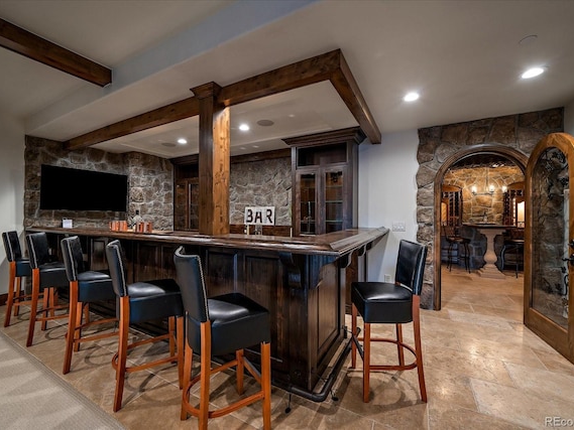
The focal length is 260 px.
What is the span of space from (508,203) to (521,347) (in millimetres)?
5774

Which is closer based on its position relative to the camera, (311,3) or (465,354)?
(311,3)

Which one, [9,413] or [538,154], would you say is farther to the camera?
[538,154]

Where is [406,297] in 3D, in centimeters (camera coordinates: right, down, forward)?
(79, 55, 176)

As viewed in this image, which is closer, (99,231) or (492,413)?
(492,413)

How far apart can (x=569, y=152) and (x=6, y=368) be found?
5.03m

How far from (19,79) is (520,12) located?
174 inches

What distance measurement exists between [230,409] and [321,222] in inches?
116

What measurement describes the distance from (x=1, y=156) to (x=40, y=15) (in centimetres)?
282

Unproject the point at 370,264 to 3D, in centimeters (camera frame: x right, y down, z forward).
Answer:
(125, 74, 395)

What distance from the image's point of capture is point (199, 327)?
1.32 m

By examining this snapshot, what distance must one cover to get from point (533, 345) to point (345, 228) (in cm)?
228

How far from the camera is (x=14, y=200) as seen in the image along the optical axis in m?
3.81

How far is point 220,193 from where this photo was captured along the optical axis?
2.57m

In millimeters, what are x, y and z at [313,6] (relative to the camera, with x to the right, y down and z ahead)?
(150, -1202, 1522)

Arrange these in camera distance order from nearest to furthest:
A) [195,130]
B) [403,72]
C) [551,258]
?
[403,72] < [551,258] < [195,130]

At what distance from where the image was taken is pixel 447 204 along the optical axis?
738 centimetres

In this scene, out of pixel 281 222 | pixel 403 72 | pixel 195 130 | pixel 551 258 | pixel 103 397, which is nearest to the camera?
pixel 103 397

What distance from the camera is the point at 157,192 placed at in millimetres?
5528

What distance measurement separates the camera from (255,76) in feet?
7.42

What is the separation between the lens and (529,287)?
9.65ft

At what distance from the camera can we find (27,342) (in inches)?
97.4

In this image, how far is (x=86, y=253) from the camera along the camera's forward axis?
3203 millimetres
